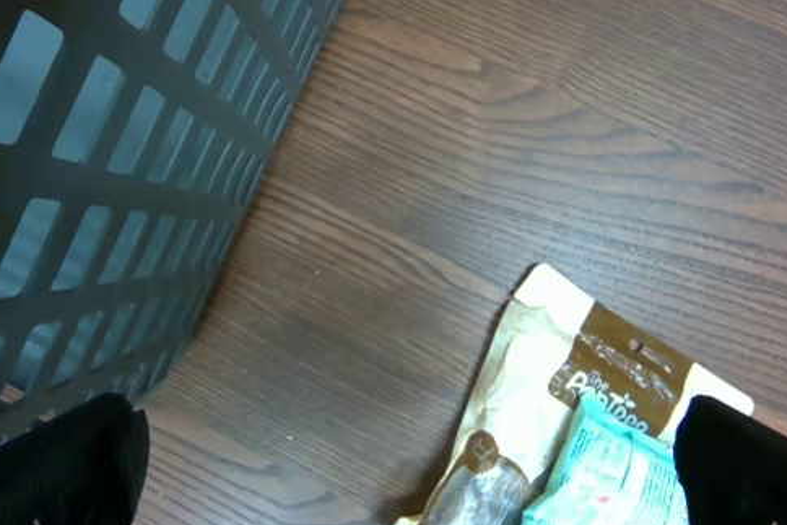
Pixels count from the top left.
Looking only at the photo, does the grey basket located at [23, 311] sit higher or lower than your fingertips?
Higher.
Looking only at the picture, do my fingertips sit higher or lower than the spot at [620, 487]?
Higher.
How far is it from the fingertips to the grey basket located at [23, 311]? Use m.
Roughly 0.116 metres.
